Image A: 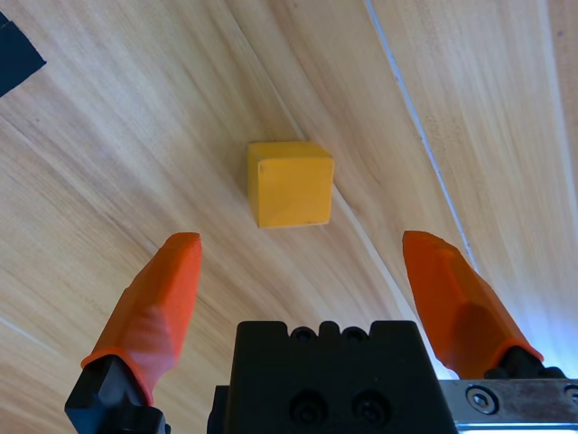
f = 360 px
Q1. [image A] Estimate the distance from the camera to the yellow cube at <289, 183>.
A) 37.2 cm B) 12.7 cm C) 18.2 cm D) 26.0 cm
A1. C)

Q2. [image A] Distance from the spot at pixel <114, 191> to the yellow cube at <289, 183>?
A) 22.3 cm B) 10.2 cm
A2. B)

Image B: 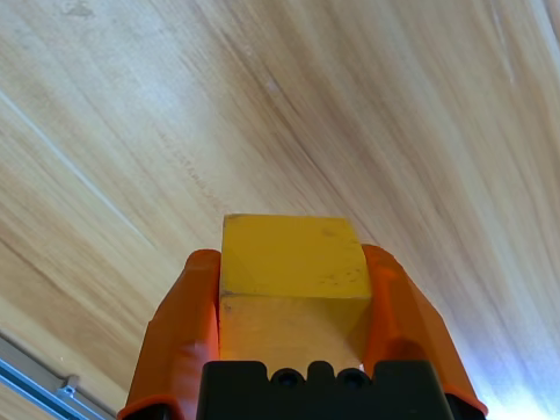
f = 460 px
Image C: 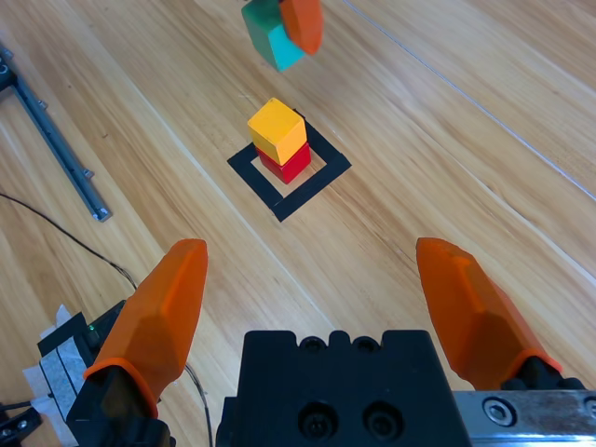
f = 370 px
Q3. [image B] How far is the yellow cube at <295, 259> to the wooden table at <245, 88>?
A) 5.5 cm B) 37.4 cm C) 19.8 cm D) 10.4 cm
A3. D)

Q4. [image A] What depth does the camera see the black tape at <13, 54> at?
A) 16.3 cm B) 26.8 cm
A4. A)

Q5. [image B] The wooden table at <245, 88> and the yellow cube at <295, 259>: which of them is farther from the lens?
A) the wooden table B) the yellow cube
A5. A)

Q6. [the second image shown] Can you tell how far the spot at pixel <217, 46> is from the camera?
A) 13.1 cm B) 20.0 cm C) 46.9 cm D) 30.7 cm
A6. B)

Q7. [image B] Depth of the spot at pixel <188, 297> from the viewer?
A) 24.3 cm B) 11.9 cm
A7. B)

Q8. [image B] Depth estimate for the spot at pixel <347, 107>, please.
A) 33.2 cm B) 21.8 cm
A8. B)

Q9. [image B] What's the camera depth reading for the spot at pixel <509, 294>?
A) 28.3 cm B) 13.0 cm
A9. A)

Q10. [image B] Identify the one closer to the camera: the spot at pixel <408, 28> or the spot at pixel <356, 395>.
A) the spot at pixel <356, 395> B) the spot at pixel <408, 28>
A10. A)

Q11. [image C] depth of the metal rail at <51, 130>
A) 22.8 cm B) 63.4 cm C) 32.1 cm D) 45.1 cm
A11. D)

